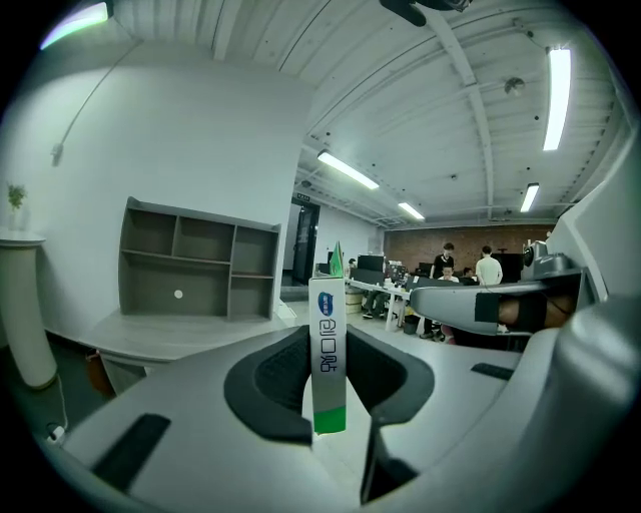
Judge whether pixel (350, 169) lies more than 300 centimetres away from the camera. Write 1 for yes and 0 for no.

0

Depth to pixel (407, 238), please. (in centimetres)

roughly 468.7 centimetres

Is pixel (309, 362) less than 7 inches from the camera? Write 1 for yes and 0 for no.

1

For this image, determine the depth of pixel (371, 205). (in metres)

roughly 3.748 metres

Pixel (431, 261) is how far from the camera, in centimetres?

roughly 407.7 centimetres

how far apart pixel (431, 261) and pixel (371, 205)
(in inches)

roughly 101.5 inches

